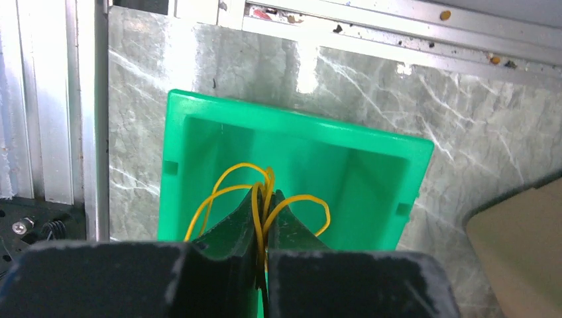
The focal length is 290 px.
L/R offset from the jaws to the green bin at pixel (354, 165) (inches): right by 2
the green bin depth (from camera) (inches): 8
